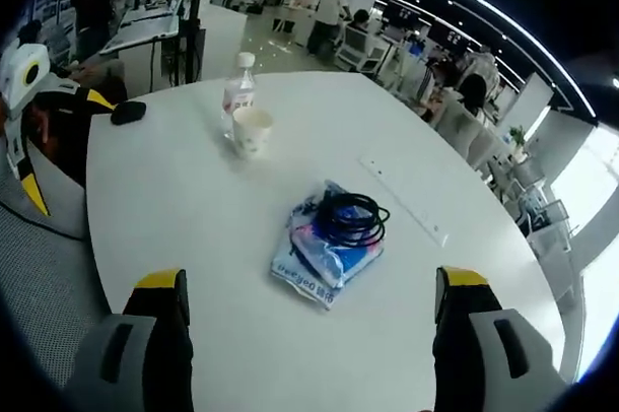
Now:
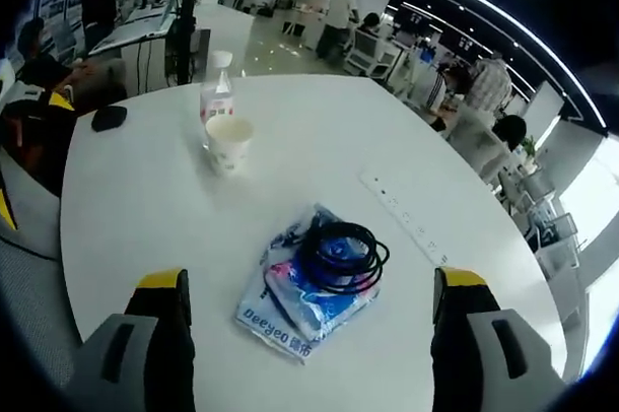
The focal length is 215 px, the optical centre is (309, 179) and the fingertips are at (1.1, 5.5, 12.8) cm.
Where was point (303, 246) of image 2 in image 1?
[319, 213]
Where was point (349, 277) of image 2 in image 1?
[360, 233]
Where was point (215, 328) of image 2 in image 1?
[252, 284]
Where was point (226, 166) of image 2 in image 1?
[251, 150]
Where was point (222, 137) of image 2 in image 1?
[251, 124]
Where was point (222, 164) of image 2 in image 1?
[247, 148]
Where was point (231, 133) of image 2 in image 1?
[257, 121]
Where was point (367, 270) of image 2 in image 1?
[373, 228]
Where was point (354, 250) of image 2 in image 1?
[361, 215]
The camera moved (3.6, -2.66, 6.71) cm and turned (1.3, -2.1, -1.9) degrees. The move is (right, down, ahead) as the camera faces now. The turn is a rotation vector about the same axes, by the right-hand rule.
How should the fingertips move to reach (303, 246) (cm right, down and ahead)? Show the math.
In image 1: (319, 213)
Lens distortion: too large to triangulate
Estimated depth ≈ 27.0 cm
Right of the camera ≈ -0.9 cm
Down from the camera ≈ 8.9 cm
Offset = (right, down, depth) − fingertips = (-0.9, 8.9, 27.0) − (1.1, 5.5, 12.8) = (-2.0, 3.4, 14.2) cm
Would the fingertips close on that exact spot? no
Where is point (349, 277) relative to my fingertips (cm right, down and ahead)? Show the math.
In image 1: (360, 233)
Lens distortion: too large to triangulate
Estimated depth ≈ 23.8 cm
Right of the camera ≈ 4.8 cm
Down from the camera ≈ 12.0 cm
Offset = (right, down, depth) − fingertips = (4.8, 12.0, 23.8) − (1.1, 5.5, 12.8) = (3.7, 6.5, 11.0) cm
Would the fingertips close on that exact spot? no
